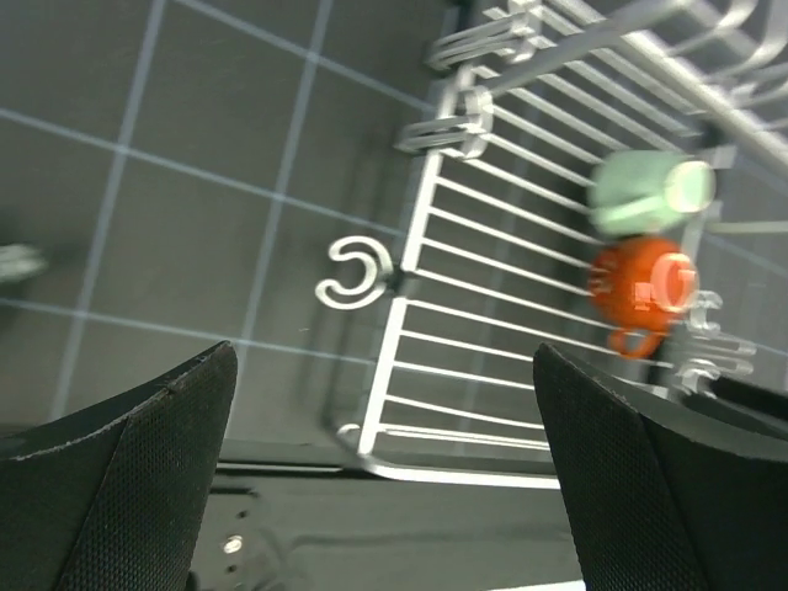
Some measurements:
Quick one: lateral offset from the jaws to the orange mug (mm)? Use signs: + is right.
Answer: 208
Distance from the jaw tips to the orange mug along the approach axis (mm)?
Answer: 182
